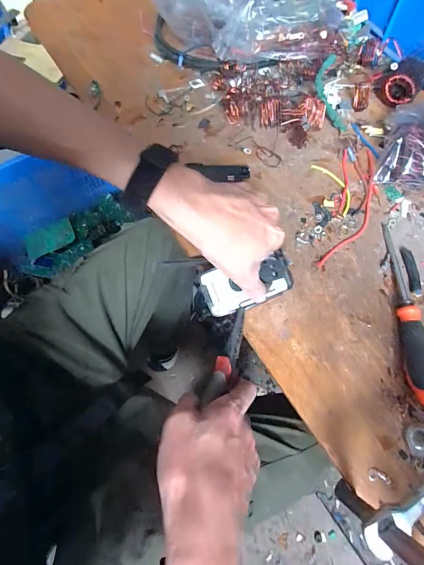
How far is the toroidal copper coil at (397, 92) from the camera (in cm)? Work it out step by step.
Opposite edges: (381, 91), (417, 91)
Actual size ≈ 5.7 cm
Size in the image = 417 - 381 = 36 px
Focal length ≈ 320 px
Distance from the camera = focal length * actual size / size in the image = 320 * 5.7 / 36 = 50.7 cm
